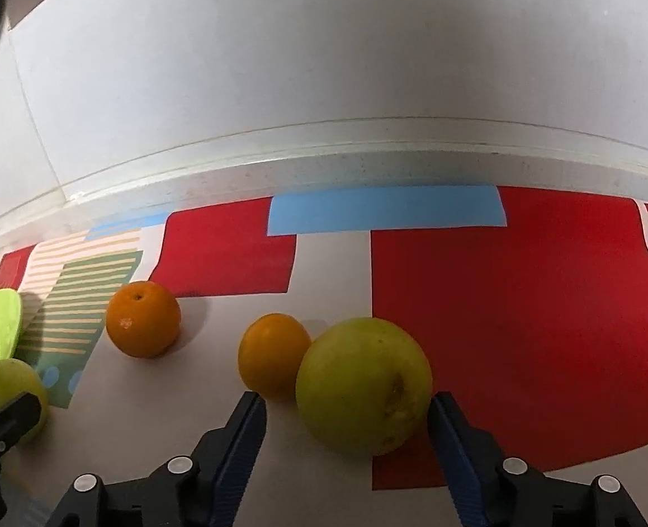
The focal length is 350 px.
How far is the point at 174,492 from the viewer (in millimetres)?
61

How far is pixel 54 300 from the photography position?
8.79 inches

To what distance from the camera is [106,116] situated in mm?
227

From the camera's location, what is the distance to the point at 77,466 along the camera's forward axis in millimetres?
118

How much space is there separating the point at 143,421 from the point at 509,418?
166 millimetres

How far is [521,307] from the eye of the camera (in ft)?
0.506

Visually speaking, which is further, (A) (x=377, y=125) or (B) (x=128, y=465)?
(A) (x=377, y=125)

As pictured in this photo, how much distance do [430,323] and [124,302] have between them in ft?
0.506

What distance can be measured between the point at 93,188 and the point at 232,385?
25.2 cm

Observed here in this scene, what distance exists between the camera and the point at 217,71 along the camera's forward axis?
20.8 centimetres

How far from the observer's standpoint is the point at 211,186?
250 mm

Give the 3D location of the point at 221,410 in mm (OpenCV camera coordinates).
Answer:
(-47, 64, 139)

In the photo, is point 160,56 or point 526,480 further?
point 160,56

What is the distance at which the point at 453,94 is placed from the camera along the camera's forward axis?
0.206 meters

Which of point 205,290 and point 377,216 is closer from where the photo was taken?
point 205,290

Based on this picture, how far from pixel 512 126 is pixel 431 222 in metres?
0.102

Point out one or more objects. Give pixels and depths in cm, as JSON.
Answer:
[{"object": "small orange", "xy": [272, 354], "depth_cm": 12.8}, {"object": "bigger orange", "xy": [144, 318], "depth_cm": 15.1}, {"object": "larger yellow-green fruit", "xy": [362, 385], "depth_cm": 9.4}]

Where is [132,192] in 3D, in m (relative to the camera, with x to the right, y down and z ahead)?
(-0.163, -0.064, 0.258)
